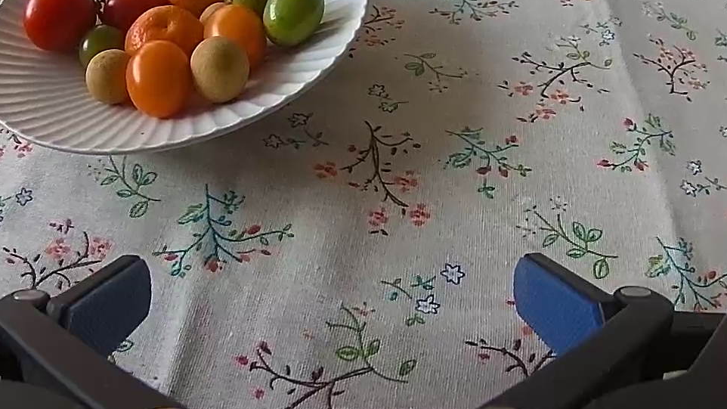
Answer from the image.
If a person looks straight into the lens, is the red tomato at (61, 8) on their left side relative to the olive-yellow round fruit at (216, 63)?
No
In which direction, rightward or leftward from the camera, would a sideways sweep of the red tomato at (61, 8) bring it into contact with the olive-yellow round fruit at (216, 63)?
Rightward
